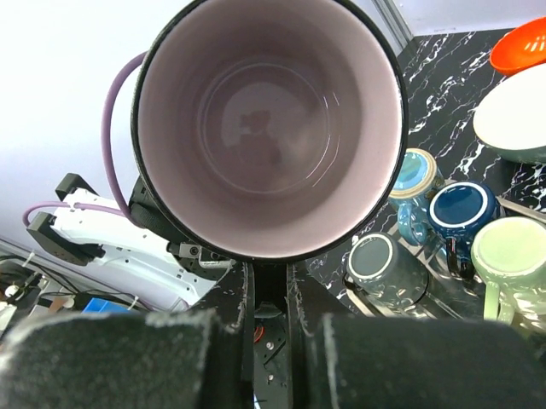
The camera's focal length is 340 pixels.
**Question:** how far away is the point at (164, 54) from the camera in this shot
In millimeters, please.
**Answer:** 101 millimeters

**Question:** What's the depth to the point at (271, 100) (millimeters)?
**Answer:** 139 millimeters

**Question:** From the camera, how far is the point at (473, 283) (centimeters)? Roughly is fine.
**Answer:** 44 centimeters

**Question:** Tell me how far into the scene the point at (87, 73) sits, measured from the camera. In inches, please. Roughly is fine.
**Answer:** 26 inches

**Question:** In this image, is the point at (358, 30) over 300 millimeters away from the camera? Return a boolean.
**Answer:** false

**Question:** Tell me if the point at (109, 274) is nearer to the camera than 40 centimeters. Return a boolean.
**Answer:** false

